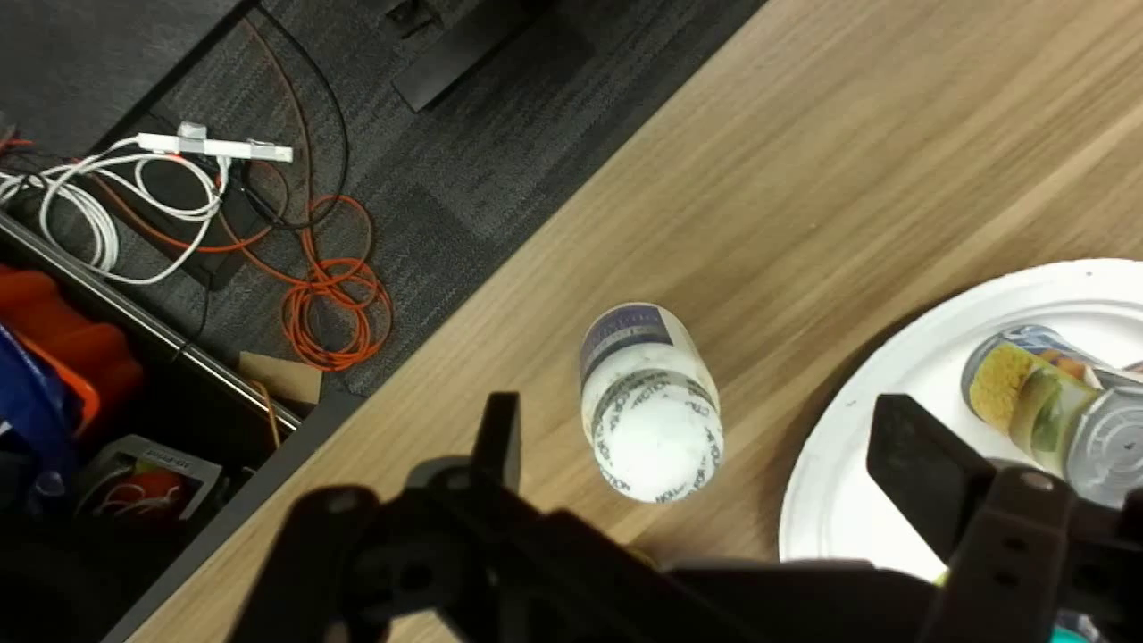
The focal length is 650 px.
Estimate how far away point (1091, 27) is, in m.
0.24
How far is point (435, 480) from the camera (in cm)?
11.4
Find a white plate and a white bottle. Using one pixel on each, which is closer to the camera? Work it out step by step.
White plate: pixel (1077, 296), depth: about 24.6 cm
White bottle: pixel (648, 394), depth: about 19.2 cm
Comparison: 19.2 < 24.6
Closer to the camera: white bottle
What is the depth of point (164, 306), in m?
1.38
